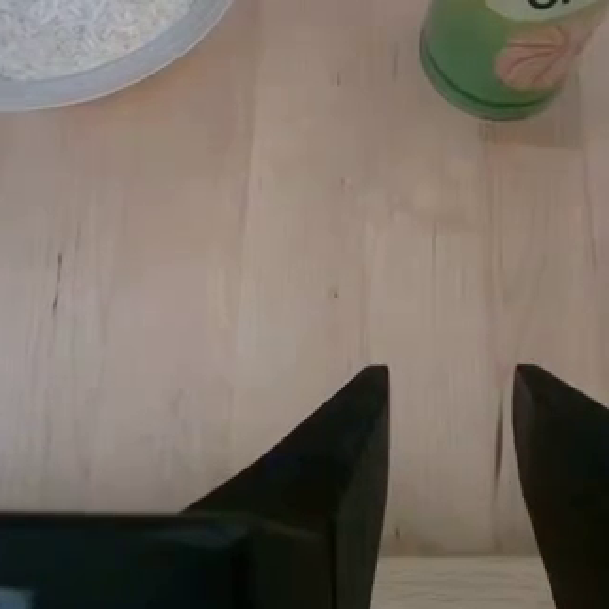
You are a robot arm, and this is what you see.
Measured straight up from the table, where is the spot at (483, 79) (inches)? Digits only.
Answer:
0.9
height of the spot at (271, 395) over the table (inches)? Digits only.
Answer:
0.0
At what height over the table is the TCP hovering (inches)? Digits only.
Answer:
4.7
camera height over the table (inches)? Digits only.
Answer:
8.9
